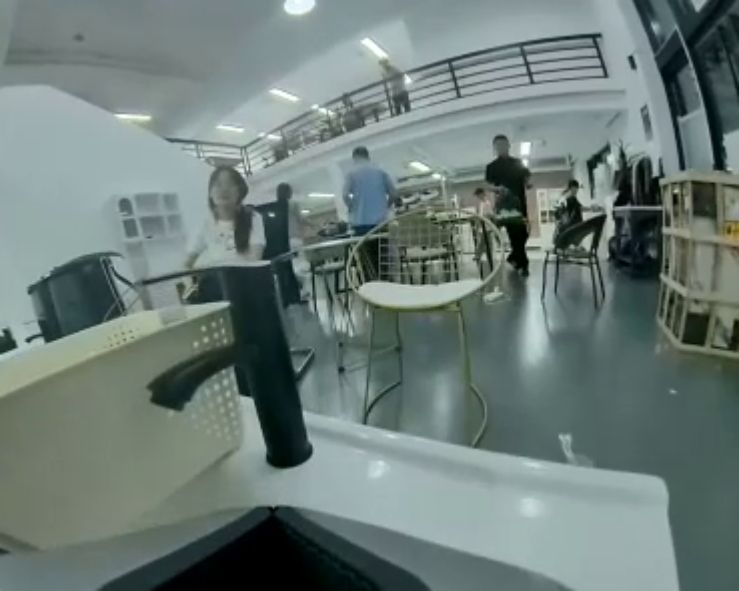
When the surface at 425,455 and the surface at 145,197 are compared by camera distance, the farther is the surface at 145,197.
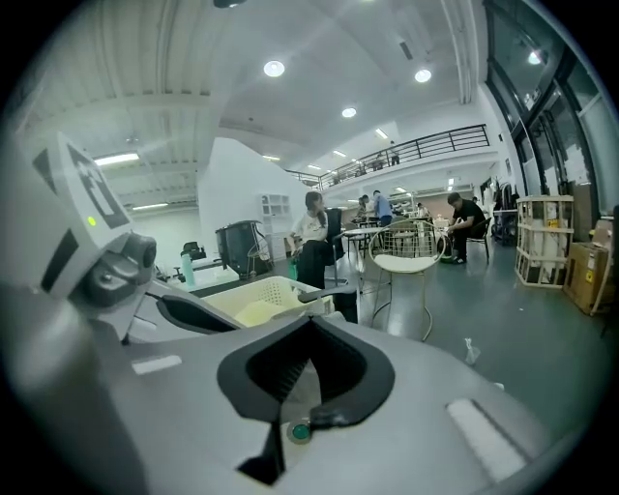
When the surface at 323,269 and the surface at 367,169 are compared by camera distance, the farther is the surface at 367,169.
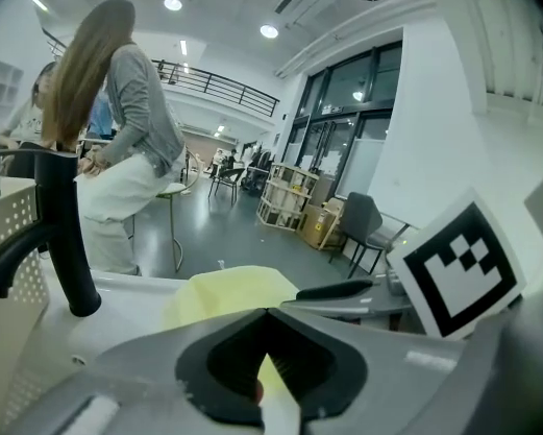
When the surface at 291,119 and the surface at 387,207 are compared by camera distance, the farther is the surface at 291,119.
